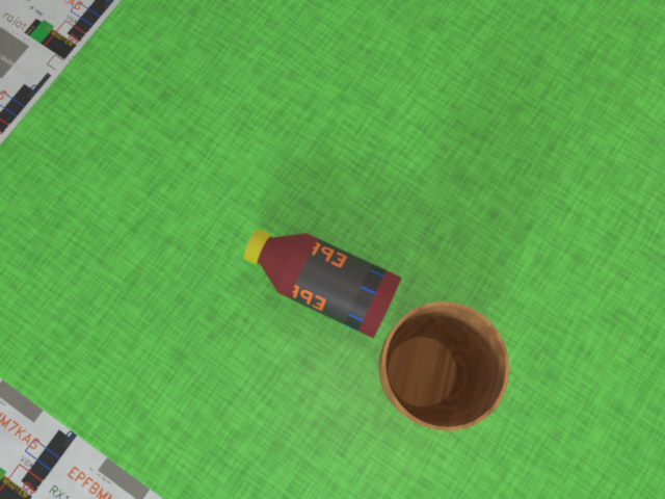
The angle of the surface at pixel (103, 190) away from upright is 90 degrees.
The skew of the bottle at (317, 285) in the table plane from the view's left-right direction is 25 degrees.
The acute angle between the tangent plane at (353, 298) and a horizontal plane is 19 degrees.
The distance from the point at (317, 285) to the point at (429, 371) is 13.2 cm.
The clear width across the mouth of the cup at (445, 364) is 8.6 cm.
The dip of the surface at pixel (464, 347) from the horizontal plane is 81 degrees.
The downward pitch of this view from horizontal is 78 degrees.
